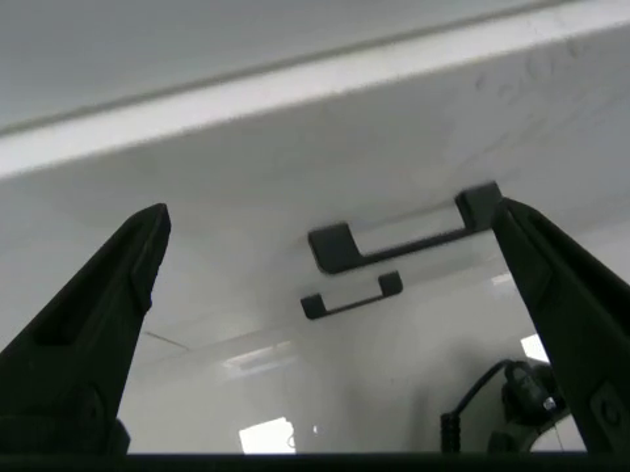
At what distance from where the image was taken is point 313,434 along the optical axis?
549mm

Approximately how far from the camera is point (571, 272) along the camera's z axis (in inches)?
3.83

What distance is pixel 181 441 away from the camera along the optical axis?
1.765 feet

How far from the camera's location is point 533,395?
416 mm
